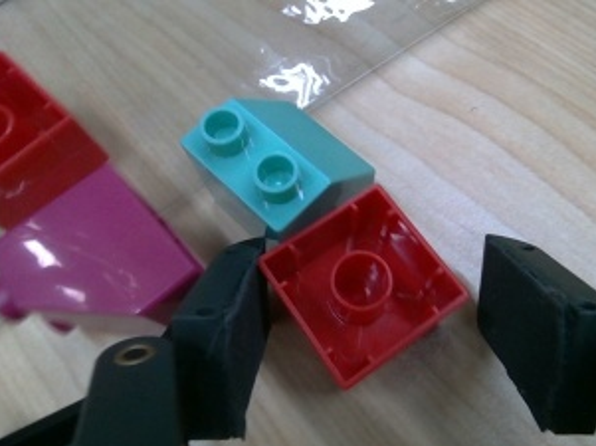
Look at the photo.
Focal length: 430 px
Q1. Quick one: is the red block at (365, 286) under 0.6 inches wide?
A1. No.

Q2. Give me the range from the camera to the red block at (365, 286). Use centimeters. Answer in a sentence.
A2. In camera coordinates, the red block at (365, 286) has a depth of 8.6 centimeters.

